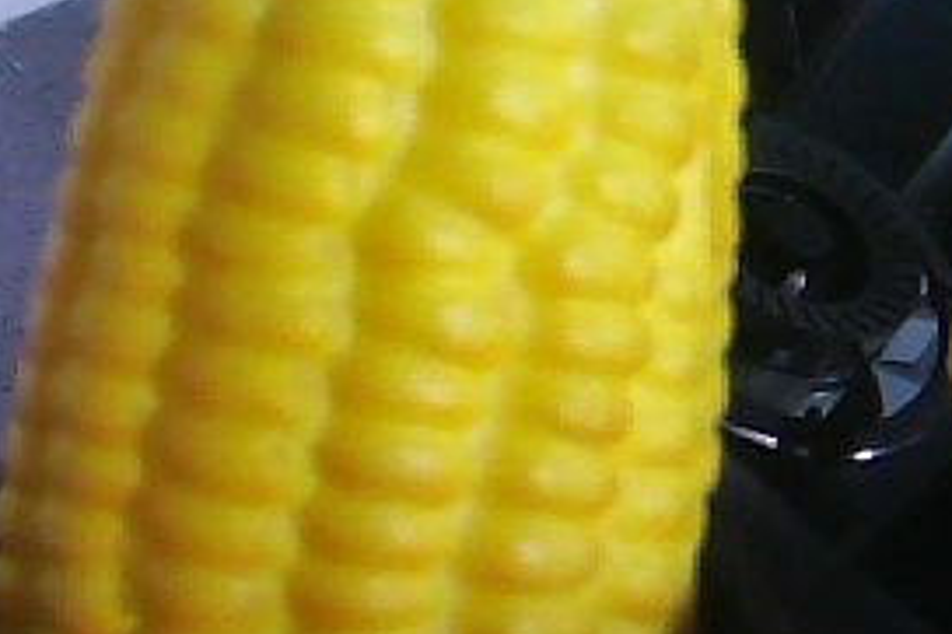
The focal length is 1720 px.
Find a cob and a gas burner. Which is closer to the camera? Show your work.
Cob: at (365, 460), depth: about 8.7 cm
Gas burner: at (838, 285), depth: about 68.5 cm
Compare the depths: 8.7 < 68.5
Closer: cob
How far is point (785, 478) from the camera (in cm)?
63.6
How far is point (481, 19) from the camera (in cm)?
8.8
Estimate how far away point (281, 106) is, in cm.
8.8
